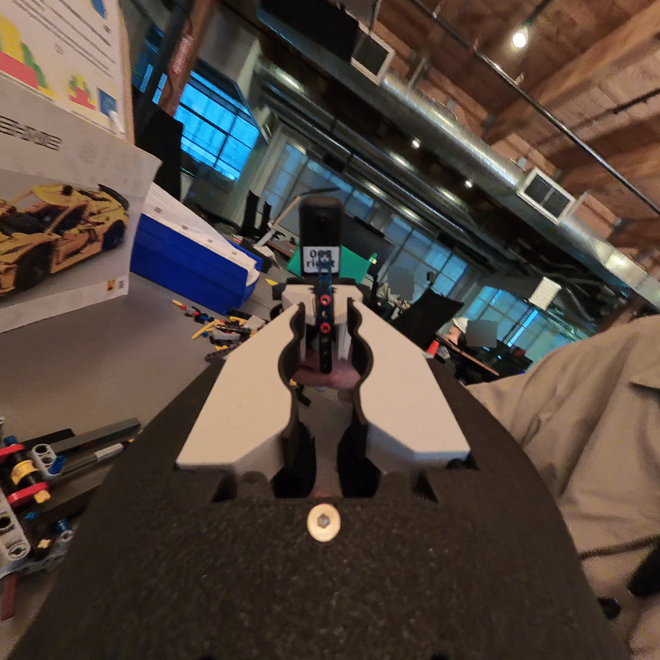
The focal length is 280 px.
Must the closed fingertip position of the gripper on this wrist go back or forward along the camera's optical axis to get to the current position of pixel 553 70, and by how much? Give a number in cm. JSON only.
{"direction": "forward", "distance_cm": 249.6}

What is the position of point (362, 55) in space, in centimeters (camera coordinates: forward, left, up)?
(281.6, -33.0, 278.8)

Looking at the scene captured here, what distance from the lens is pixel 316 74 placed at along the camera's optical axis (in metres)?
4.42

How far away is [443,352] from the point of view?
394.0 centimetres

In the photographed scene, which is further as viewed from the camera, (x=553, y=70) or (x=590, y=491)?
(x=553, y=70)

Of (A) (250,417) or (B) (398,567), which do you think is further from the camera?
(A) (250,417)

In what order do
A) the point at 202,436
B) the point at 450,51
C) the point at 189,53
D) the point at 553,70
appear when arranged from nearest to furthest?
the point at 202,436 → the point at 553,70 → the point at 450,51 → the point at 189,53

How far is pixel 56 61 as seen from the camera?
0.26 metres

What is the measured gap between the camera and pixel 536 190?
10.630 ft

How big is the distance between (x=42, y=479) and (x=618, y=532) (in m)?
0.48

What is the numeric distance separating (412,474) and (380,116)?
570.6 cm

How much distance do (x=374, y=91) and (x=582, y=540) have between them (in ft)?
13.15

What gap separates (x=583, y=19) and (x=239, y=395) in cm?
381.9

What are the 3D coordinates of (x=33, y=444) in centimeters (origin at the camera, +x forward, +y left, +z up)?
(17.0, 18.2, -7.0)

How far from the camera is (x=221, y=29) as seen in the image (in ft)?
14.01

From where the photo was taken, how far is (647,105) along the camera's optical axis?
246.3 cm

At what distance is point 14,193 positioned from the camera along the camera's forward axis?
0.670 ft

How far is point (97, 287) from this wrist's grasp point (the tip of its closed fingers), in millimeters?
342

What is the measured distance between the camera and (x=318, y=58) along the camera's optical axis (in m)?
3.07

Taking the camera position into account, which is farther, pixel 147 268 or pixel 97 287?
pixel 147 268

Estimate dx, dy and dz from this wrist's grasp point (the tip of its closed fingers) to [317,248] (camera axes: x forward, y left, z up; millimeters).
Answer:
(146, 14, 73)

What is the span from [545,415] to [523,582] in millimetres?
440

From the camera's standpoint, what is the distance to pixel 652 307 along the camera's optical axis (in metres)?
3.86

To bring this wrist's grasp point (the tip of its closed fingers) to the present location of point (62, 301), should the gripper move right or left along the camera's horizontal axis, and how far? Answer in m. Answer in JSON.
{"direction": "left", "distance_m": 0.284}

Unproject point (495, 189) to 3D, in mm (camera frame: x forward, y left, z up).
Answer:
(3496, -2094, 1777)

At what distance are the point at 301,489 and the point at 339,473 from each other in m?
0.06

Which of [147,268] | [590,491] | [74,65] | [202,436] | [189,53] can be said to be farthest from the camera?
[189,53]
